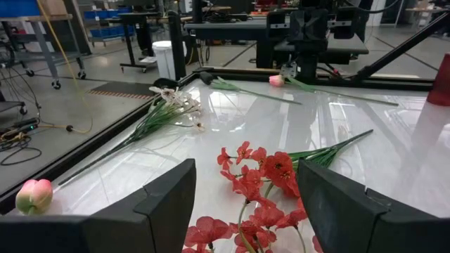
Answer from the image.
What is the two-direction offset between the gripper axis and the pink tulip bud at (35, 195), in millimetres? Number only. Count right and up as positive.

(-242, -114)

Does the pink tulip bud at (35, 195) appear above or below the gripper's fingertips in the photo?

below

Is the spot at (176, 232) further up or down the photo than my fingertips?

down

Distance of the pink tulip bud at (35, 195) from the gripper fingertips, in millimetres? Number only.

298

